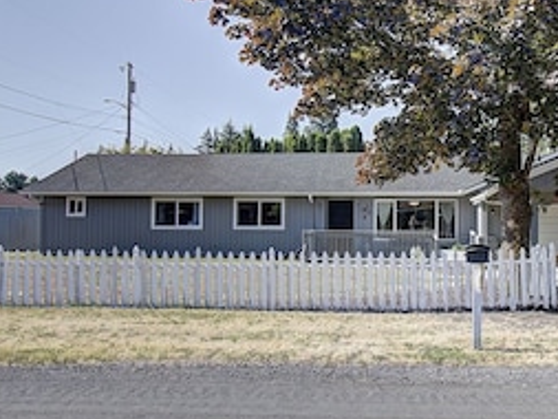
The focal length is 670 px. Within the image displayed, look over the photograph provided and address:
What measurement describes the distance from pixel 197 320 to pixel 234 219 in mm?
14331

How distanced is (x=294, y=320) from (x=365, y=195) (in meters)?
13.6

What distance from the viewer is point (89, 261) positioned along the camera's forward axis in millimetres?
12511

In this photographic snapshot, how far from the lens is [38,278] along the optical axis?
12601 mm

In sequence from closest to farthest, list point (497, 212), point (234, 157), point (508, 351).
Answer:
point (508, 351), point (497, 212), point (234, 157)

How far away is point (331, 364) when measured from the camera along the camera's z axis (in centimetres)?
735

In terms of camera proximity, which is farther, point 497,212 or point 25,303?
point 497,212

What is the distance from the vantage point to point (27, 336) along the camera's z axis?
31.1ft

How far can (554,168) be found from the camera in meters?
13.4

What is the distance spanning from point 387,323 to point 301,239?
14.1 m

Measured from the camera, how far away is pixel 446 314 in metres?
10.9

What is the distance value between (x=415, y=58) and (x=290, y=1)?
209 centimetres

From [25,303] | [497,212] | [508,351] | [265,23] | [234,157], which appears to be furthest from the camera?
[234,157]

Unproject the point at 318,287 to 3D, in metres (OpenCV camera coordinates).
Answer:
(0.73, 1.35, 11.66)

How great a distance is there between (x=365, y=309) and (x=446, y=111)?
3739mm

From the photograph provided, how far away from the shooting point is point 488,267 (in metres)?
11.1

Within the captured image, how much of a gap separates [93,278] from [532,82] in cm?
806

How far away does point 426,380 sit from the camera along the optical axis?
6.50 metres

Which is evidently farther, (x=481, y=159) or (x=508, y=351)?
(x=481, y=159)

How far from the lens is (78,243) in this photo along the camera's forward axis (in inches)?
1037

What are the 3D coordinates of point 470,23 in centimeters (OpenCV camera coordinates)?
(254, -248, 853)

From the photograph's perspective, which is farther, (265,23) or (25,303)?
(25,303)

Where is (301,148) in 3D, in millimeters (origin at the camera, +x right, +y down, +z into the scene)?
(1395, -3390, 37875)
